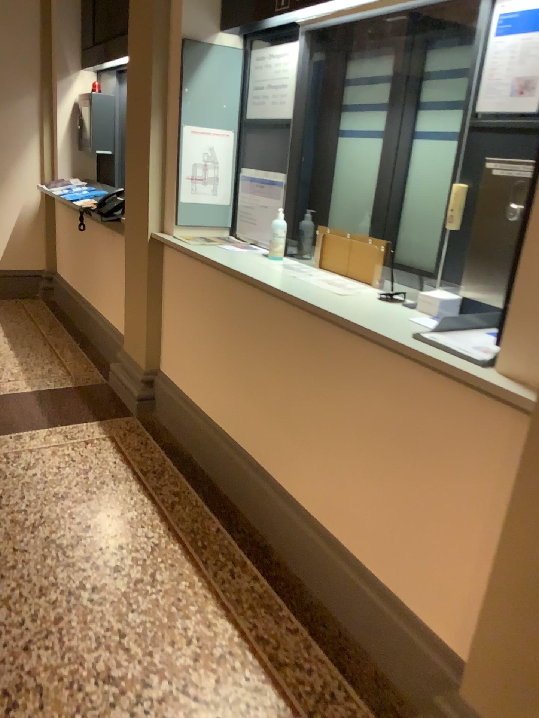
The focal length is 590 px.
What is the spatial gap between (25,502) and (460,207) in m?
1.99

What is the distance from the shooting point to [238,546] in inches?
88.8

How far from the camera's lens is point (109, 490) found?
2553 mm

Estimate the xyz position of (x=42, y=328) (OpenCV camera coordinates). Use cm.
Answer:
(-177, -18, 463)

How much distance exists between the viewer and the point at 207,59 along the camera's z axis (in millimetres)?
2779

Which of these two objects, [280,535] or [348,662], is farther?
[280,535]

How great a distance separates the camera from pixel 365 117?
241cm

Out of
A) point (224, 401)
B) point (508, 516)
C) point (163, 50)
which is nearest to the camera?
point (508, 516)

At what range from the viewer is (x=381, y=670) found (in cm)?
175

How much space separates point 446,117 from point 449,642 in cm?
167

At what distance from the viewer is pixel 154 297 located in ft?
10.4

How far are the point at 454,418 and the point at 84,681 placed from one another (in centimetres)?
123

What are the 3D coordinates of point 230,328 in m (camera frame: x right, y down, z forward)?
(-0.16, -0.10, 2.52)

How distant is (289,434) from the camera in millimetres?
2184

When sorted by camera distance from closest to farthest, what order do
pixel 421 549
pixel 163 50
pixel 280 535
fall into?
pixel 421 549 → pixel 280 535 → pixel 163 50

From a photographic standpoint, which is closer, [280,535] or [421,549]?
[421,549]

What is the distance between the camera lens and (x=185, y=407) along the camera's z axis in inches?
117

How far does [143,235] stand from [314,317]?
1.49 metres

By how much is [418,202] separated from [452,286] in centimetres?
47

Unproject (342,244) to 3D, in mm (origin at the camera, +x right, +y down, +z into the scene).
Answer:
(288, -418, 2312)

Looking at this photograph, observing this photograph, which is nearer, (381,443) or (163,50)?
(381,443)

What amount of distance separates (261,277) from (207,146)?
3.41 feet

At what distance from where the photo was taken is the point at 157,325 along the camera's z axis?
3.21 meters
